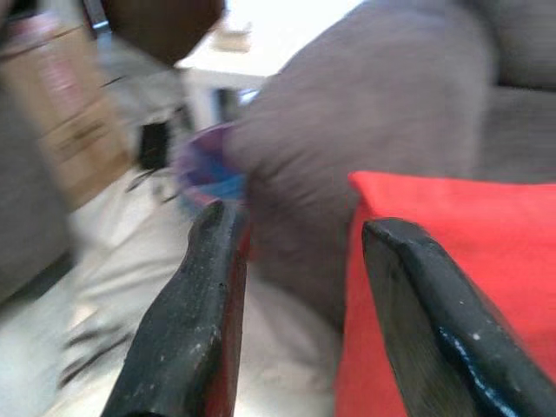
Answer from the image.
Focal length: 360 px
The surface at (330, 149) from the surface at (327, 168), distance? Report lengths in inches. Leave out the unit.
0.7

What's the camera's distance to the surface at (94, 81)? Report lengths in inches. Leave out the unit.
36.3

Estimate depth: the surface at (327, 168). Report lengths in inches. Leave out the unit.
12.7

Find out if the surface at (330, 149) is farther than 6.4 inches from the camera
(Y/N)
Y.

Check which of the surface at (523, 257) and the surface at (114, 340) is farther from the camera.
surface at (114, 340)

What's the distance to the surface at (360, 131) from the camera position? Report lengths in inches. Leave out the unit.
13.2

